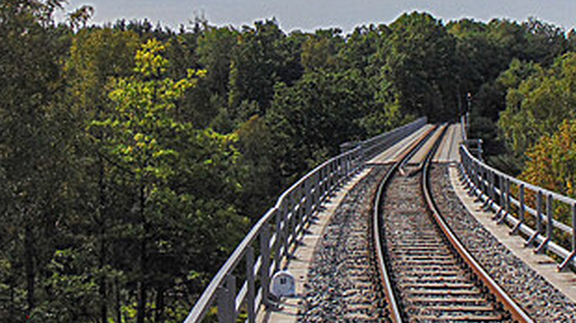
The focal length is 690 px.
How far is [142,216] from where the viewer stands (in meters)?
27.6

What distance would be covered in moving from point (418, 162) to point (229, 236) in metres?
11.1

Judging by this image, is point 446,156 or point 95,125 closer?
point 95,125

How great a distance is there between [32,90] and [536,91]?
5083 cm

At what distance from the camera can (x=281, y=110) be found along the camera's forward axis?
64.7 m

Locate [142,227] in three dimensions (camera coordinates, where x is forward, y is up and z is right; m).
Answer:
(26.41, -2.41, -5.40)

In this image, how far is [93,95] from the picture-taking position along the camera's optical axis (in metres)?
29.3

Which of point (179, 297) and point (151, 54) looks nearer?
point (151, 54)

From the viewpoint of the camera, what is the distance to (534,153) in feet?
148

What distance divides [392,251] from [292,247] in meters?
1.91

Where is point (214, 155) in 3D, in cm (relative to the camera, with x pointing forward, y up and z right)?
(2985, 31, -311)

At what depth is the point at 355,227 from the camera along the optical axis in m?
16.3

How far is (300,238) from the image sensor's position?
1467cm

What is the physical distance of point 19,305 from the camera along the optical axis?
24.4 meters

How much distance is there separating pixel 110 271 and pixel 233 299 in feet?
64.2

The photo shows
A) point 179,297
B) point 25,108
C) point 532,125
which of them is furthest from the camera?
point 532,125

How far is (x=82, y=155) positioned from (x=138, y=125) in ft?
10.0

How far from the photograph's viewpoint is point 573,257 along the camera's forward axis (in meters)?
10.5

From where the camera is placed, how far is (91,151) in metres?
25.2

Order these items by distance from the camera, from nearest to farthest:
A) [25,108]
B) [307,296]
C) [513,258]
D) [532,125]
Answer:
[307,296] < [513,258] < [25,108] < [532,125]

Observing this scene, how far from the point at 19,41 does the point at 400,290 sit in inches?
579

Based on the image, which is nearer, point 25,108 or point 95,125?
point 25,108

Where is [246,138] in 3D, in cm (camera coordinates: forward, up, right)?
(6326, 216, -377)
